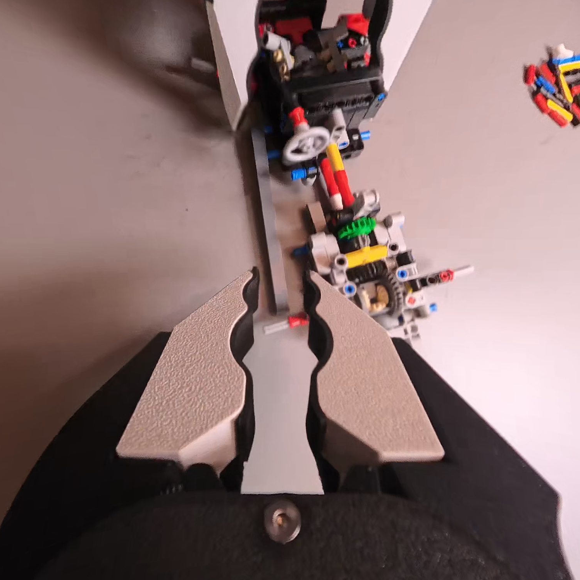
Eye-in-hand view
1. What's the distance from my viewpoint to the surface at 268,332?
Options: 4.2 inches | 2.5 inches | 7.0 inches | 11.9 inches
7.0 inches
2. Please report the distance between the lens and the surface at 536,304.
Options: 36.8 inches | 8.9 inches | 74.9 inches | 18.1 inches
8.9 inches
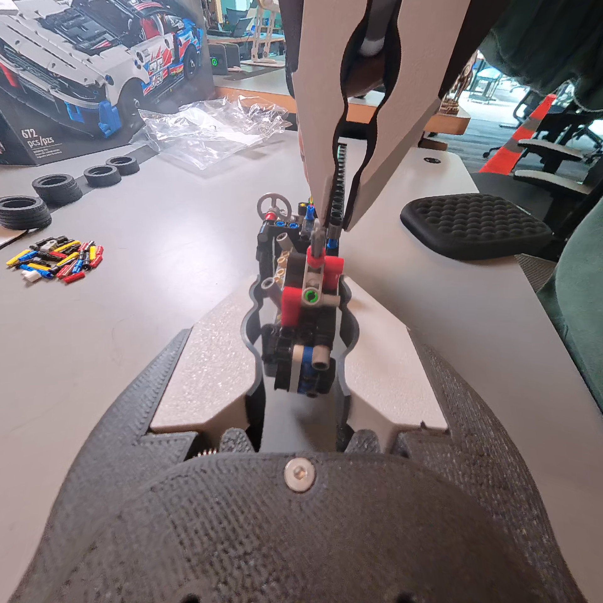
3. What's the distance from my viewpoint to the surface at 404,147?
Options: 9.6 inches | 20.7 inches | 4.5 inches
4.5 inches
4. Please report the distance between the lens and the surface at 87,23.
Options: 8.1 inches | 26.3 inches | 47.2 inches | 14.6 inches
14.6 inches
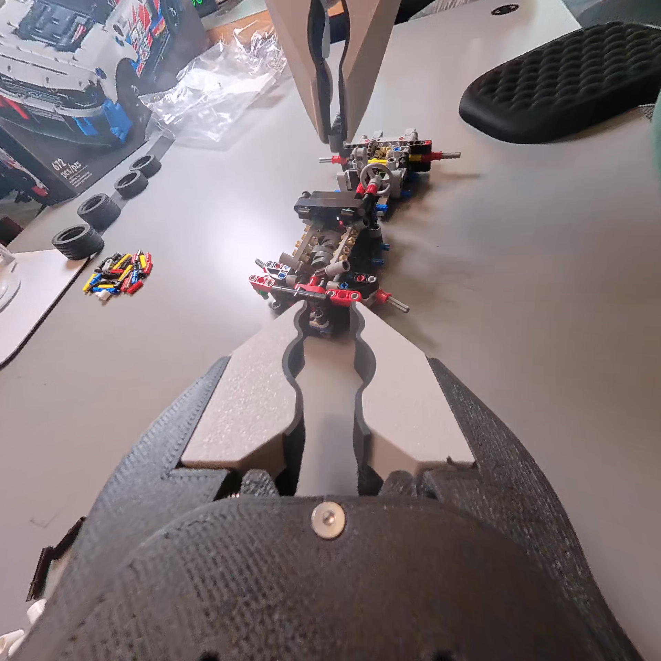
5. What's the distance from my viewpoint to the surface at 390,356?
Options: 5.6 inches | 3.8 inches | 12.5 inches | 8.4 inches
3.8 inches
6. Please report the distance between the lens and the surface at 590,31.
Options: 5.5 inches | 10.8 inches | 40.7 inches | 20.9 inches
10.8 inches
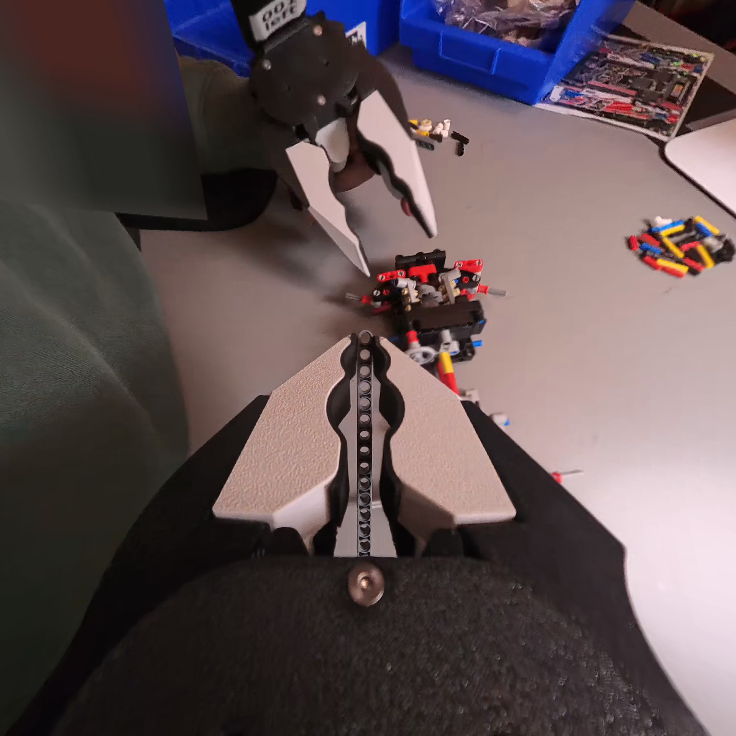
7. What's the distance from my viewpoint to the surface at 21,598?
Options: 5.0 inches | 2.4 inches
5.0 inches
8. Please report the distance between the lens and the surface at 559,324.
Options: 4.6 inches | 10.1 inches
10.1 inches
